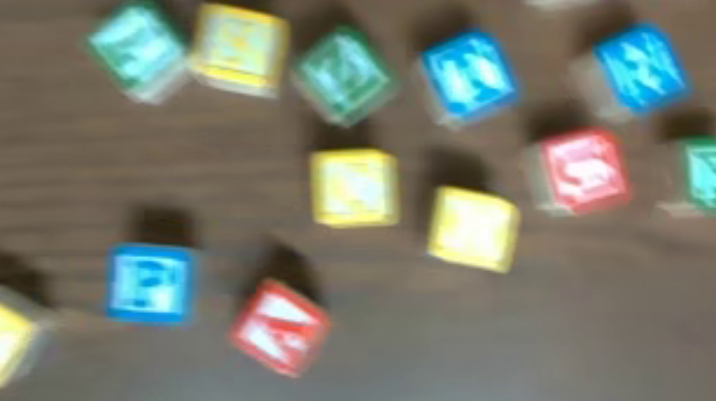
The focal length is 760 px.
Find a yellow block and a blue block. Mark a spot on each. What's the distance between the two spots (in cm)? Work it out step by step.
Yellow block: at (355, 190), depth ≈ 32.2 cm
Blue block: at (152, 271), depth ≈ 31.1 cm
Offset across the image ≈ 9.0 cm
Depth offset = 32.2 - 31.1 = 1.1 cm
Total distance = sqrt(offset across the image^2 + depth offset^2) = sqrt(9.0^2 + 1.1^2) = 9.1 cm
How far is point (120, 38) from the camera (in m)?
0.315
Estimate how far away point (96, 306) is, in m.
0.338
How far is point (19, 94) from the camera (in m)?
0.340
